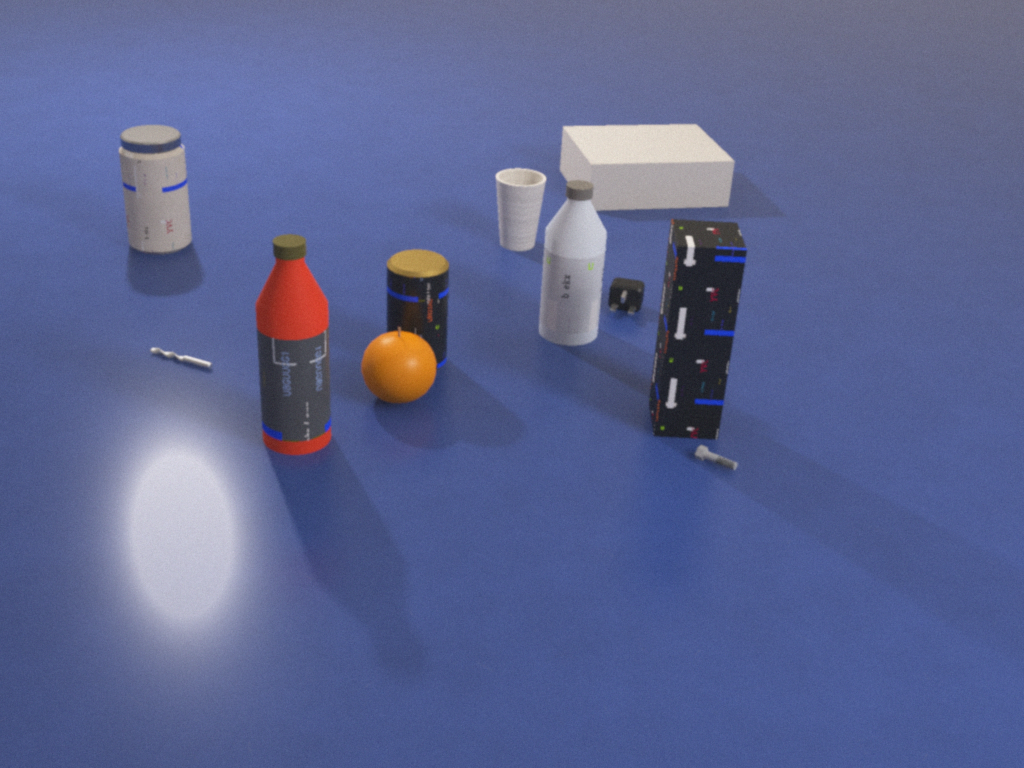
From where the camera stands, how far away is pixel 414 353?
126.8cm

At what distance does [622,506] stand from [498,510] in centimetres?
11.6

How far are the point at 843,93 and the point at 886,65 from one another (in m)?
0.268

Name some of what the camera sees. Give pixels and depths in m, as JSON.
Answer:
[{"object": "box", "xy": [696, 327], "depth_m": 1.210}]

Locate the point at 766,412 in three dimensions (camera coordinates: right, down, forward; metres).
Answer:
(0.270, 0.030, 1.326)

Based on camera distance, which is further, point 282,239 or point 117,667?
point 282,239

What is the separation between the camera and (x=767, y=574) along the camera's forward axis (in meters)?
1.082

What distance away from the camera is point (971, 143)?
217.4 centimetres

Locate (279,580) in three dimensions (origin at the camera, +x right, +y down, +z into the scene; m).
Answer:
(-0.194, 0.164, 1.042)

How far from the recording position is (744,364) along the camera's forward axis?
141.8cm

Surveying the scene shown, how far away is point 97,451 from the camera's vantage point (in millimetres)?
1197

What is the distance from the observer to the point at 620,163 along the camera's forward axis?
5.835 feet

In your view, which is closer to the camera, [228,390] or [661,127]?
[228,390]

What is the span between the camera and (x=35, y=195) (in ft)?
5.744

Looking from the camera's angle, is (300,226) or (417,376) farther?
(300,226)

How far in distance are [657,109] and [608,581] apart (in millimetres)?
1377

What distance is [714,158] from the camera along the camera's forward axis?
1817 millimetres

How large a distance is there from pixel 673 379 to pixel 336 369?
371mm
